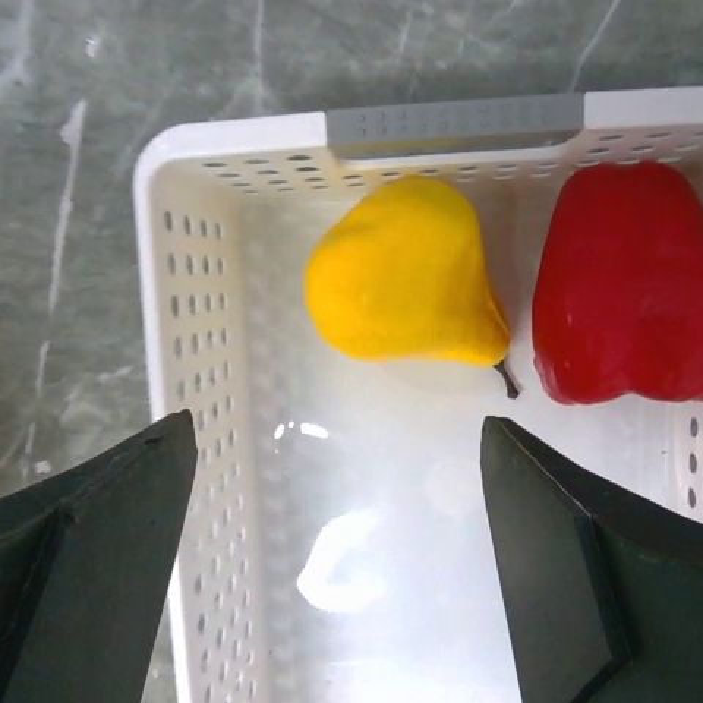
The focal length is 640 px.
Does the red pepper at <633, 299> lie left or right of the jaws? right
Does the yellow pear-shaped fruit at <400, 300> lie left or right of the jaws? right
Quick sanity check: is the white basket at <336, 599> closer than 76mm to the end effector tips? no
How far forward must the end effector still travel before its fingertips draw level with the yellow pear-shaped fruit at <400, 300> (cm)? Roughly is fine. 7cm
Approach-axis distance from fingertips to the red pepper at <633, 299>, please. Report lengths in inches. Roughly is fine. 3in
